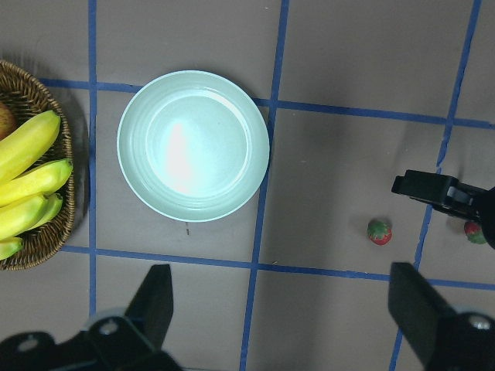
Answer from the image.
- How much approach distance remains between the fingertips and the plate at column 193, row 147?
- Around 330 mm.
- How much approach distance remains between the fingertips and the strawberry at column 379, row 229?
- Around 324 mm.
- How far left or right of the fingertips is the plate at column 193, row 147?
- Left 99 mm.
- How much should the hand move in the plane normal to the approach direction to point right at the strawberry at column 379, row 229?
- Right 152 mm, down 91 mm.
